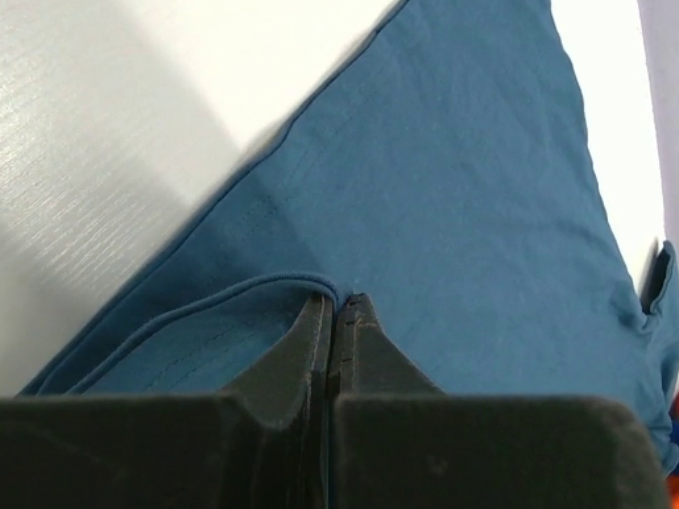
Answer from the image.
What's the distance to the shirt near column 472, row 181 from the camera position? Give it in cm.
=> 29.2 cm.
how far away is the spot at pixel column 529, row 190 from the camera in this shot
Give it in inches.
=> 13.2 in.
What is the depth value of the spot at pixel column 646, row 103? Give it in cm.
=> 46.2 cm.
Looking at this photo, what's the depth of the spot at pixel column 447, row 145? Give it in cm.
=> 27.2 cm.
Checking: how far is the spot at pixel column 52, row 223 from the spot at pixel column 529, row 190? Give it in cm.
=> 27.9 cm.
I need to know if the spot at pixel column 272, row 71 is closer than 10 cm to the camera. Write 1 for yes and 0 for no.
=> 0
